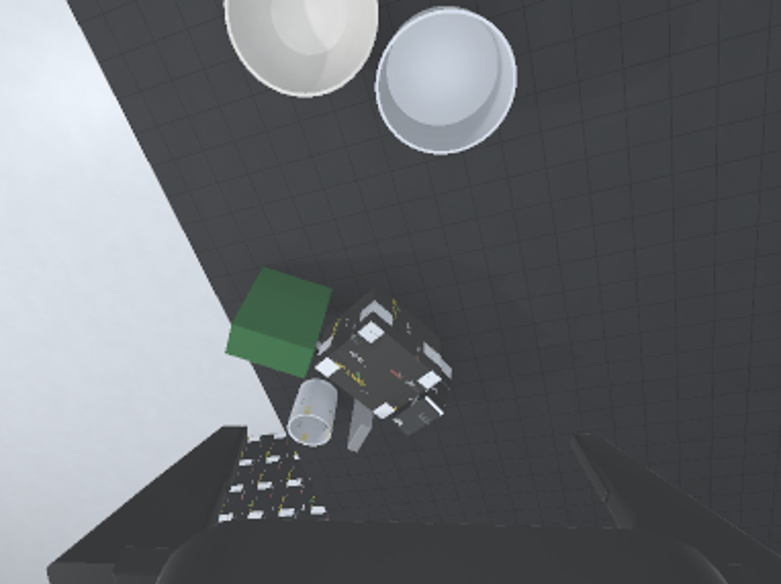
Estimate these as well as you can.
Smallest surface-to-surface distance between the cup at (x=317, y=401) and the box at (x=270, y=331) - 10.1cm
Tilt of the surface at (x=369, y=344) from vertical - 90 degrees
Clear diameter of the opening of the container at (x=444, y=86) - 9.8cm
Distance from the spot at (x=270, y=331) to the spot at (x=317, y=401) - 16.8cm
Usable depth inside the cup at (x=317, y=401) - 5.8cm
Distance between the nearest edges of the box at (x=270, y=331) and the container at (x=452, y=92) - 20.5cm
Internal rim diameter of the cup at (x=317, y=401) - 4.8cm
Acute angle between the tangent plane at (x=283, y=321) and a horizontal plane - 90 degrees
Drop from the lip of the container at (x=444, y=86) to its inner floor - 7.5cm
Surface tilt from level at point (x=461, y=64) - 0 degrees
